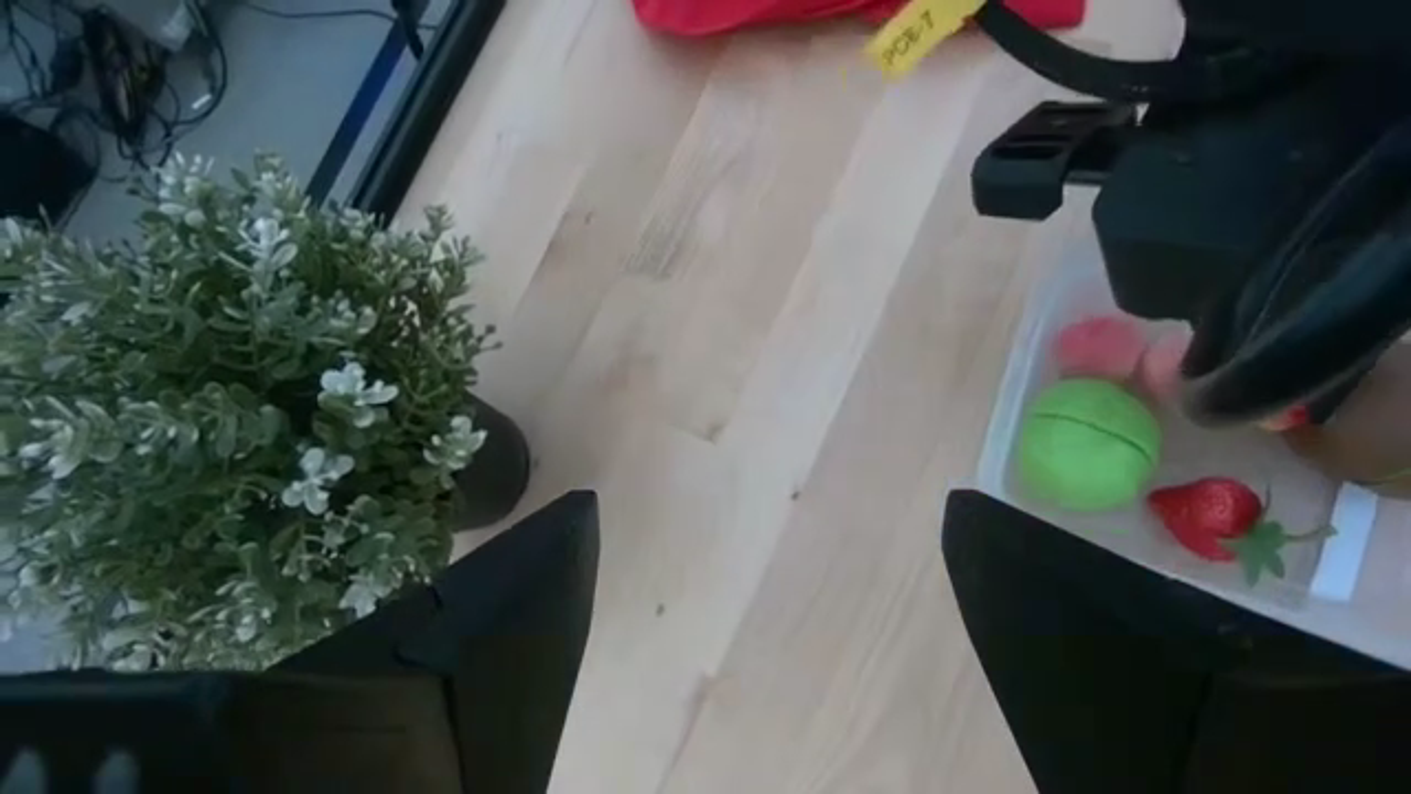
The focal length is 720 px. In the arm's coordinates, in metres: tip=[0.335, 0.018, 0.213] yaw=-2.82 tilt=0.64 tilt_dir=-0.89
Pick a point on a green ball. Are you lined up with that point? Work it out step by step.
Green ball: at (1090, 431)
Going straight down, the gripper lands at: (861, 566)
Gap right in the picture ≈ 0.089 m
Gap up in the picture ≈ 0.047 m
Picture right, in the arm's axes = (cos(yaw), sin(yaw)) = (cos(-2.82), sin(-2.82)) = (-0.949, -0.316)
Picture up, in the arm's axes = (-sin(yaw), cos(yaw)) = (0.316, -0.949)
Move = gap right · picture right + gap up · picture up = 0.089 · (-0.949, -0.316) + 0.047 · (0.316, -0.949) = (-0.070, -0.073) m
Target = tip + move = (0.335, 0.018) + (-0.070, -0.073) = (0.265, -0.055) m
Distance to move = √((-0.070)² + (-0.073)²) = 0.101 m
Lined up (within 0.02 m)? 0.101 ≥ 0.02, so no
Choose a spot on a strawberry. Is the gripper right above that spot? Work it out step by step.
Strawberry: at (1207, 508)
Going straight down, the gripper lands at: (861, 566)
Gap right in the picture ≈ 0.127 m
Gap up in the picture ≈ 0.019 m
Picture right, in the arm's axes = (cos(yaw), sin(yaw)) = (cos(-2.82), sin(-2.82)) = (-0.949, -0.316)
Picture up, in the arm's axes = (-sin(yaw), cos(yaw)) = (0.316, -0.949)
Move = gap right · picture right + gap up · picture up = 0.127 · (-0.949, -0.316) + 0.019 · (0.316, -0.949) = (-0.115, -0.058) m
Target = tip + move = (0.335, 0.018) + (-0.115, -0.058) = (0.220, -0.040) m
Distance to move = √((-0.115)² + (-0.058)²) = 0.129 m
Lined up (within 0.02 m)? 0.129 ≥ 0.02, so no
